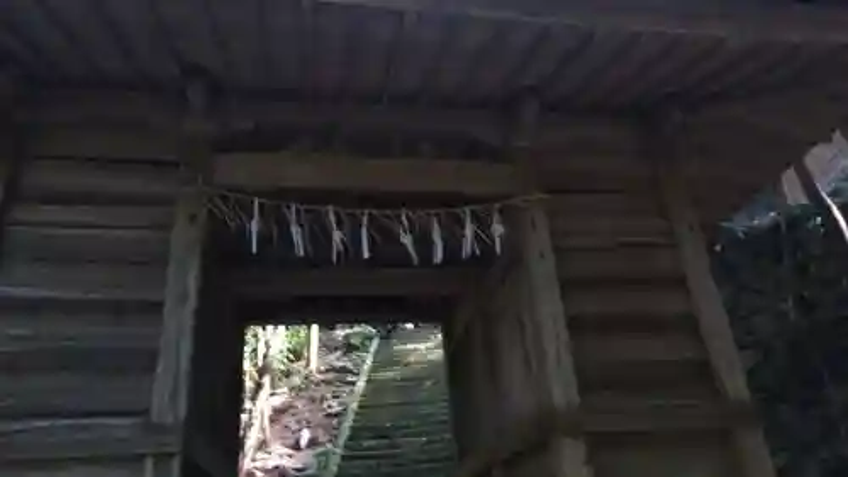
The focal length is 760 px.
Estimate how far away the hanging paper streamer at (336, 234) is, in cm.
298.5
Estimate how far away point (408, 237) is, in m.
3.14
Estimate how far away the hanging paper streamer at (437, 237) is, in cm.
305.9
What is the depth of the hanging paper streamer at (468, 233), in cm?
305.5
